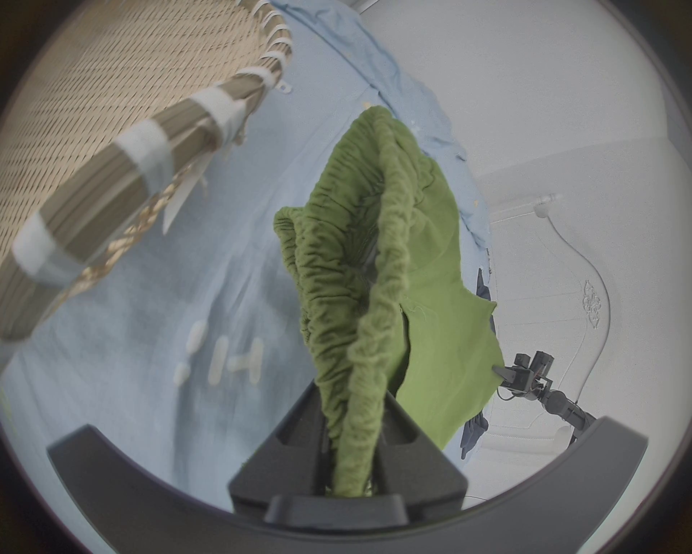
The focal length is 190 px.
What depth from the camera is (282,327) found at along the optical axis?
11.1 cm

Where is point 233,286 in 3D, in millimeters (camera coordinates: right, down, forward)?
(-62, 5, 93)

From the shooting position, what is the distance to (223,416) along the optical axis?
76mm

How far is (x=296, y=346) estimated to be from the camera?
0.379 feet

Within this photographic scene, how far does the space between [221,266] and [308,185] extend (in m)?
0.09

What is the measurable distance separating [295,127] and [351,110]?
0.432 feet

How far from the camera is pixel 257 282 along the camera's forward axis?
0.10 m

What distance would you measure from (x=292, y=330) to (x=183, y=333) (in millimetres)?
63

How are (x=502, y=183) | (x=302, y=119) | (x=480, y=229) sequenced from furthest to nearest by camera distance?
(x=502, y=183) > (x=480, y=229) > (x=302, y=119)

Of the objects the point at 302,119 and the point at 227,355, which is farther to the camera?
the point at 302,119

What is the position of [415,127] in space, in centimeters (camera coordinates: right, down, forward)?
(16.8, -35.9, 35.8)

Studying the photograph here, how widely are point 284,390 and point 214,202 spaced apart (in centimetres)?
12.2

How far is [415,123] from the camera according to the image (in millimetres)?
354

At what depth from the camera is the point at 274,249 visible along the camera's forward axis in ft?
0.38

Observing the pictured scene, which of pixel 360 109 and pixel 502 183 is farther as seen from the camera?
pixel 502 183

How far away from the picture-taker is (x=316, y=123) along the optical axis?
0.16 m

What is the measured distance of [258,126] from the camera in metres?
0.11

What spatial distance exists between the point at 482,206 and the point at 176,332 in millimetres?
919

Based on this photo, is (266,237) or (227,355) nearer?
(227,355)

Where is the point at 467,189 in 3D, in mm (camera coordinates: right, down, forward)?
(408, -296, 524)

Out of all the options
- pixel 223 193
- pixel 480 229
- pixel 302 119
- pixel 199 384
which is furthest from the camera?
pixel 480 229

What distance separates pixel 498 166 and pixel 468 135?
427mm

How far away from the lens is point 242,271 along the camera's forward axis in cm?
9.8
